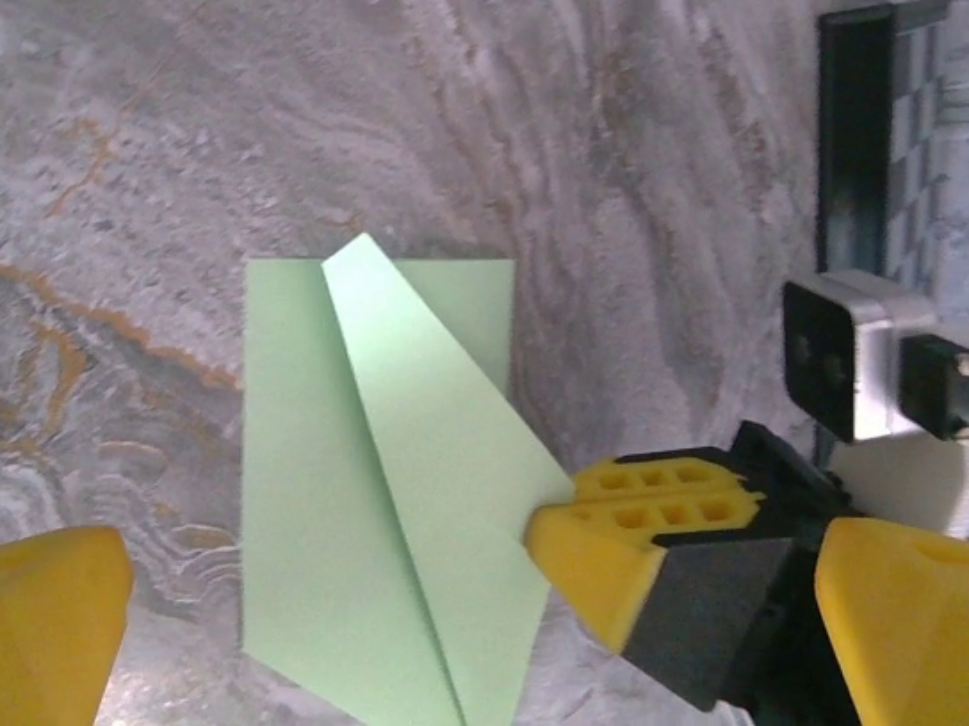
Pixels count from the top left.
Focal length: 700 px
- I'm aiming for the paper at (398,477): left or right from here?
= left
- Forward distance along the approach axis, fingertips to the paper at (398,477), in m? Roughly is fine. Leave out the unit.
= 0.08
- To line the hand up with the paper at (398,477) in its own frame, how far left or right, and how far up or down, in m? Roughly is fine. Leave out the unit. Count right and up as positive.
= [-0.02, -0.06]
